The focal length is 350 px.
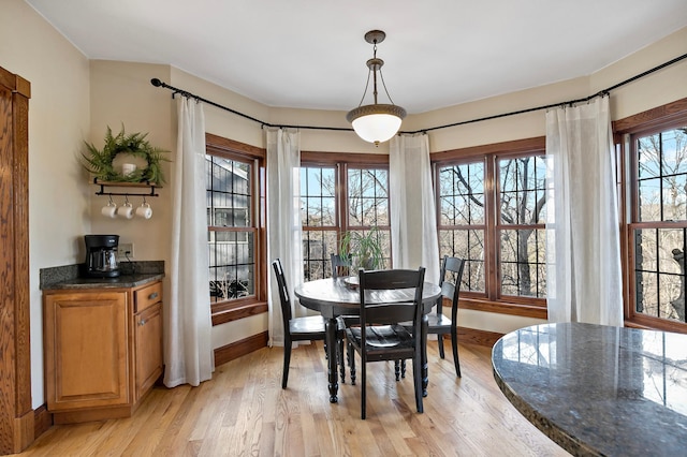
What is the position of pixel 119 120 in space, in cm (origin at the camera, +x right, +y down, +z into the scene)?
(-184, -89, 288)

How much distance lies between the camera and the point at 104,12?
7.50 feet

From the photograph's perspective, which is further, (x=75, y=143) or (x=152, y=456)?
(x=75, y=143)

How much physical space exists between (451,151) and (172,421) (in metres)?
3.62

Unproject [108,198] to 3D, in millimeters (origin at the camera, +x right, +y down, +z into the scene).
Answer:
(-1910, -240, 2850)

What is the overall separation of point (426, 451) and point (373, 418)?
1.44ft

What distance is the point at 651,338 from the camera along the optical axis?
1083mm

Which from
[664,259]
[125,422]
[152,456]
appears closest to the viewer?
[152,456]

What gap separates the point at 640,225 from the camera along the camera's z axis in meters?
2.94

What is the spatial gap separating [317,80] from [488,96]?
72.4 inches

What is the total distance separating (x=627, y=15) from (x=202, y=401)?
406 centimetres

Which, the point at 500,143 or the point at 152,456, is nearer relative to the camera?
the point at 152,456

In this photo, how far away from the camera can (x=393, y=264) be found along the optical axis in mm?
4086

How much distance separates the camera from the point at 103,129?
285 cm

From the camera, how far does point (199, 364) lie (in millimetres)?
2943

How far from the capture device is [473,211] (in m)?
3.97

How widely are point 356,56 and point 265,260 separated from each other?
2.21m

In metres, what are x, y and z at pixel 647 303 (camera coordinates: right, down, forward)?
(2.54, 0.62, 2.92)

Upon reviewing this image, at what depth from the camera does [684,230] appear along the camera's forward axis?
104 inches

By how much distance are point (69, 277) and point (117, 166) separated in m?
0.92

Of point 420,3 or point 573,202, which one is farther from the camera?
point 573,202

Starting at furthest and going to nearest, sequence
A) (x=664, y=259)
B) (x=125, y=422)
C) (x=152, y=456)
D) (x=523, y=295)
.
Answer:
(x=523, y=295), (x=664, y=259), (x=125, y=422), (x=152, y=456)

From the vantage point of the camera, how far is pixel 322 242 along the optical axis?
4.16 m
